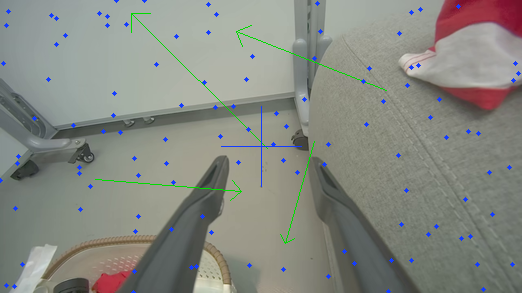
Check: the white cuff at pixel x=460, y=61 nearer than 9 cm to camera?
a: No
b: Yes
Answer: a
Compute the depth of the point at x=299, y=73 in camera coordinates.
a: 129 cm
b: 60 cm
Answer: b
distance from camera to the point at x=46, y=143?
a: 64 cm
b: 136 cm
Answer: a
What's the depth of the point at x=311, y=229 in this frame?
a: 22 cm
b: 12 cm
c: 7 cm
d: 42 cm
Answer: d
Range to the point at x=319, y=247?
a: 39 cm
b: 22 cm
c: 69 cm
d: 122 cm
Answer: a
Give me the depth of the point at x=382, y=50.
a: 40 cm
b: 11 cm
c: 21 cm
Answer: c
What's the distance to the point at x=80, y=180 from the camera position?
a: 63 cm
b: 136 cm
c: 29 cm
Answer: a
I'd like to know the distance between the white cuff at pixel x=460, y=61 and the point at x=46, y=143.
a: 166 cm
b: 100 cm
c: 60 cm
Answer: b
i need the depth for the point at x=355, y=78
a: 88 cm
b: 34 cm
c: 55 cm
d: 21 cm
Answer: d
